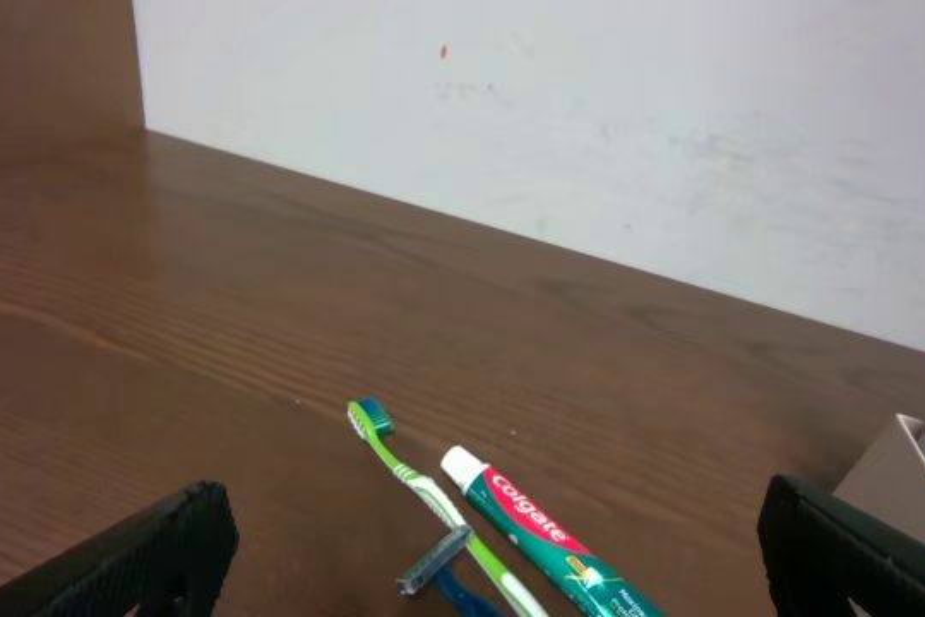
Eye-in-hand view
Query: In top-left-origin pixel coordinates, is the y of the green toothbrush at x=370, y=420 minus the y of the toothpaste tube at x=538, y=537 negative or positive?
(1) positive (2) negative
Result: (2) negative
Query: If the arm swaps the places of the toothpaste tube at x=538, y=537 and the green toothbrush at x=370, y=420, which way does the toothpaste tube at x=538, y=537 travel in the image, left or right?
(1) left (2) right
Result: (1) left
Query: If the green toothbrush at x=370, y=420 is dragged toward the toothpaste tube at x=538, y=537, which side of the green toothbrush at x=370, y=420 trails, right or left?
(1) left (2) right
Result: (1) left
